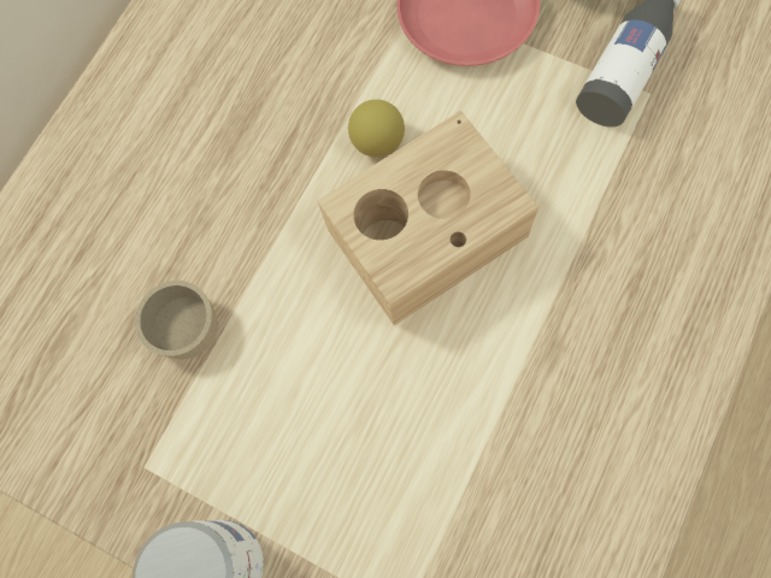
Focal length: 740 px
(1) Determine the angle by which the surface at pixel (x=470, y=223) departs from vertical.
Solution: 90 deg
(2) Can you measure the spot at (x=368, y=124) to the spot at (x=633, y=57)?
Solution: 25.8 cm
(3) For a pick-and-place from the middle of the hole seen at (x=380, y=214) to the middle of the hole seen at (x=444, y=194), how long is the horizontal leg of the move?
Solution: 5.8 cm
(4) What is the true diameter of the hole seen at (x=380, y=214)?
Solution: 4.8 cm
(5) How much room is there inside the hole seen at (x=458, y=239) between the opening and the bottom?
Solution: 2.2 cm
